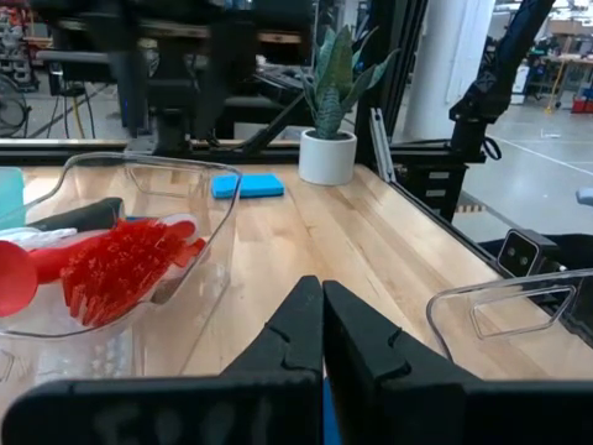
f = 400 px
Operator: Can you see whether the point at column 240, row 150 or the point at column 58, row 282 is farther from the camera?
Robot: The point at column 240, row 150
Operator: Check whether the distance from the camera to the point at column 508, row 412 is below 2 centimetres. Answer yes or no.
Robot: No
Operator: How much distance separates the camera from the point at column 111, row 291? Don't use digits.
Robot: Nineteen centimetres
Operator: Is the point at column 404, row 171 or is the point at column 232, row 291 the farther one from the camera?
Robot: The point at column 404, row 171
Operator: At what distance from the camera does the point at column 74, row 307 appear? Don't use digits.
Robot: Eighteen centimetres
Operator: In the actual world, the point at column 232, row 291 is how far from the point at column 58, row 282? Don't use digits.
Robot: Twenty-three centimetres
Operator: Estimate the real-world distance between the point at column 240, row 150 and the point at column 404, row 171. Don't use digits.
Robot: Thirty-six centimetres
